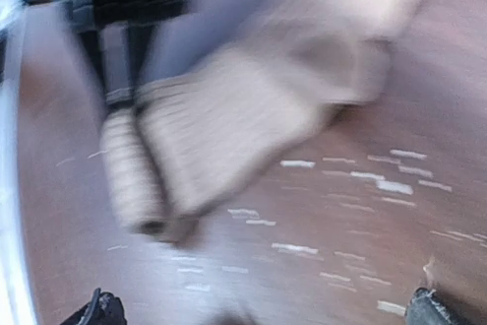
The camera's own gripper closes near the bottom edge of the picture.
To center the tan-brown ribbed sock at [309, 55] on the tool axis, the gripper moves 2.5 centimeters right and 5.7 centimeters up.
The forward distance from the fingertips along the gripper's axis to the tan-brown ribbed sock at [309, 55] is 11.1 centimeters.
